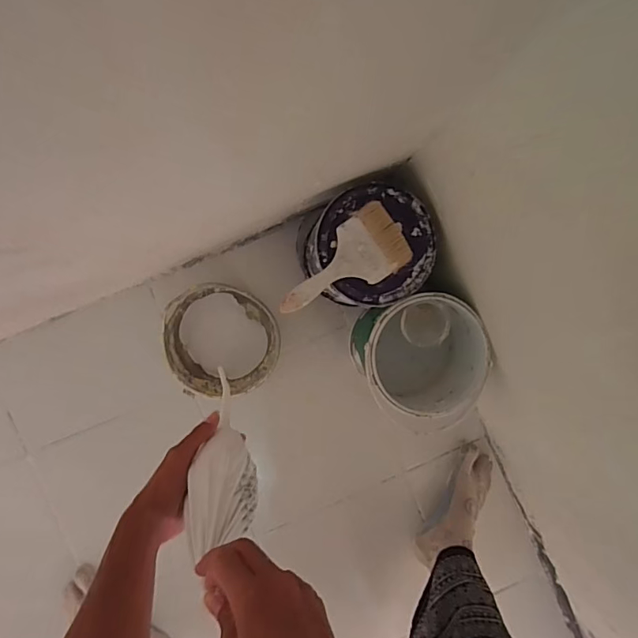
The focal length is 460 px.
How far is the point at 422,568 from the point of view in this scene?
33.29 inches

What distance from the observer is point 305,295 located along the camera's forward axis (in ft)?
2.04

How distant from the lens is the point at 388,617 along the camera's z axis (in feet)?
2.73

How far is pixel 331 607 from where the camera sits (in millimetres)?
828

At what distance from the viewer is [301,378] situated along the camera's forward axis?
2.770 ft

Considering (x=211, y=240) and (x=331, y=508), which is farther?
(x=331, y=508)

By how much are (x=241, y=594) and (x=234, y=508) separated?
15.2 cm

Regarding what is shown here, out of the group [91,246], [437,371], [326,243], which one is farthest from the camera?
[437,371]

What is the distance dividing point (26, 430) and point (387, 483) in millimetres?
648

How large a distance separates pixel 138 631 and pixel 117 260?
0.54m

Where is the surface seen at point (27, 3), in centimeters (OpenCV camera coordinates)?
(-30.9, -33.4, 48.3)

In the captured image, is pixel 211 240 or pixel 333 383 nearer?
pixel 211 240

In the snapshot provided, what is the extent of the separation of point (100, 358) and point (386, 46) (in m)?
0.67

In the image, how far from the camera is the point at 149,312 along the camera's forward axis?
79.6cm

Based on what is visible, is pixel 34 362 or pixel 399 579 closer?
pixel 34 362

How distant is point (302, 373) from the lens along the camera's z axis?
0.84 metres

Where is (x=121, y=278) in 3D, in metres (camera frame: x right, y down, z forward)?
(-0.330, -0.068, 0.761)

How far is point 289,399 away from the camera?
2.770 ft

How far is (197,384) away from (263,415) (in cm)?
13.4

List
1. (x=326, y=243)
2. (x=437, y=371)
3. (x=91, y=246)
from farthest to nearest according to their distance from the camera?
(x=437, y=371), (x=91, y=246), (x=326, y=243)

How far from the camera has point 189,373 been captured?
777mm

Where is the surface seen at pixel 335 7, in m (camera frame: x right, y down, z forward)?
(0.021, -0.404, 0.592)

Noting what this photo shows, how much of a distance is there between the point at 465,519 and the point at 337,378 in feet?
1.09
